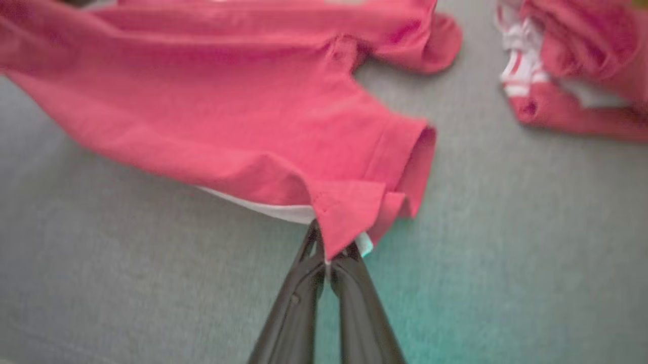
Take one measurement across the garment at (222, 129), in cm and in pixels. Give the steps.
Physical size ≈ 20.2 cm
Endpoints: (64, 129), (434, 129)
Apparent size = 434 - 64 = 370 px
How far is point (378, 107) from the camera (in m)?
0.14
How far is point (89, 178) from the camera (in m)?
0.17
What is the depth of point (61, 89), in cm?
13.9
